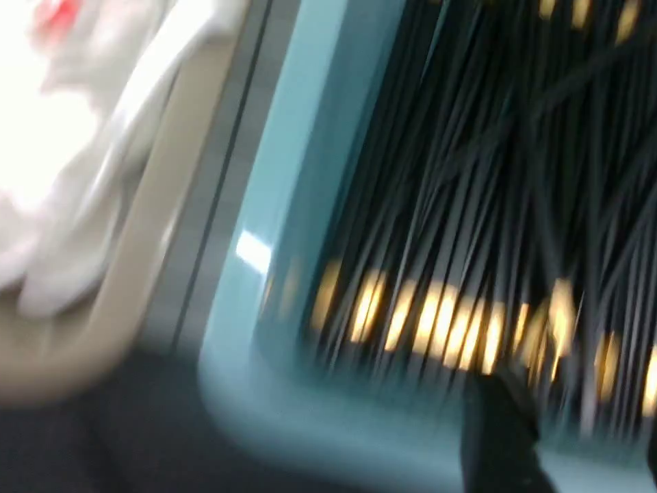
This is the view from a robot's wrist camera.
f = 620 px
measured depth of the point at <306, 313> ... 0.267 metres
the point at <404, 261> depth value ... 0.269 metres
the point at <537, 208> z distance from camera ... 0.277 metres
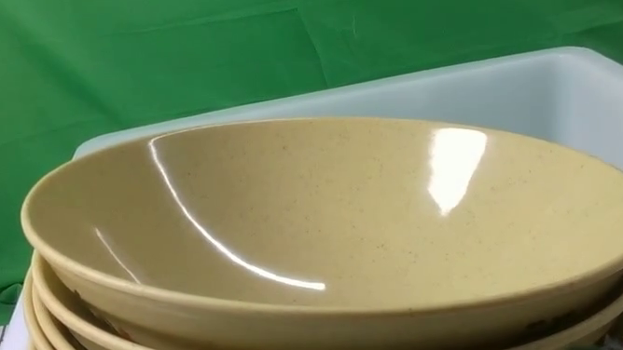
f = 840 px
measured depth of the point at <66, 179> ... 0.312 metres
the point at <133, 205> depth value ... 0.335 metres
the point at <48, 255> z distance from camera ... 0.241 metres
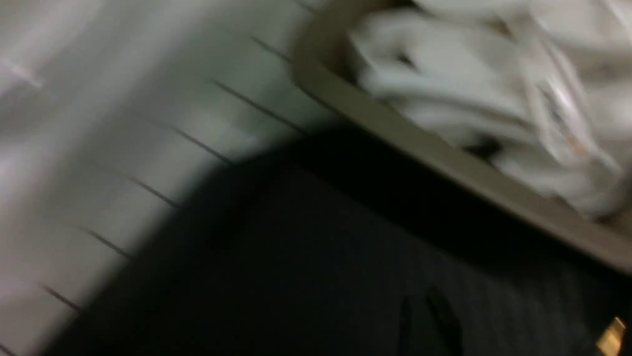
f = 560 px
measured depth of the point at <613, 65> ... 0.263 metres
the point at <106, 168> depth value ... 0.326 metres
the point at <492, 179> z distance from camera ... 0.253 metres
